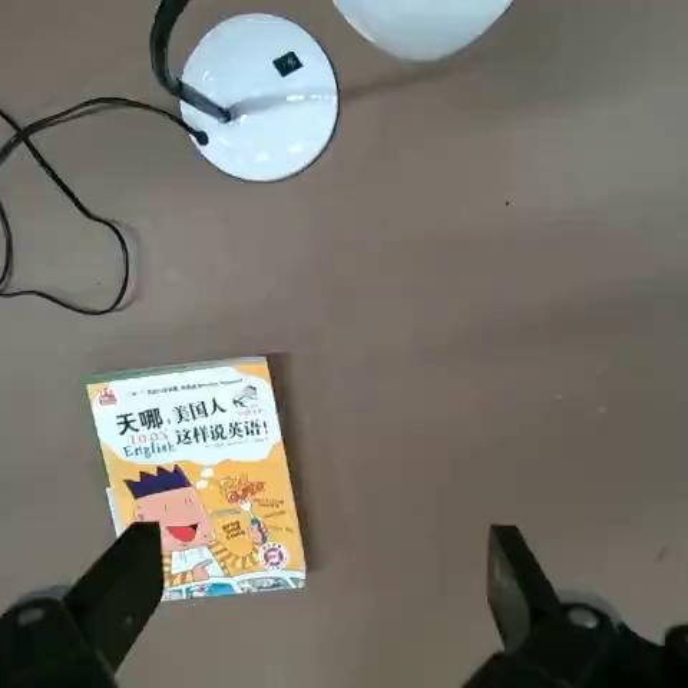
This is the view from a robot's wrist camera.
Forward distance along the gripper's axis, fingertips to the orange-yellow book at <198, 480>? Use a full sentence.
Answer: In the pointing direction, the distance still to close between the jaws and the orange-yellow book at <198, 480> is 371 millimeters.
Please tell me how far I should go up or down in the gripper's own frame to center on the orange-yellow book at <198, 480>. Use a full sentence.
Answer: For the arm to point straight at the orange-yellow book at <198, 480>, its up/down shift in the gripper's frame is 124 millimeters down.
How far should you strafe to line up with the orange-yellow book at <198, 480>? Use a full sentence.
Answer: To be in line with the orange-yellow book at <198, 480>, the fingertips should slide 154 millimeters left.
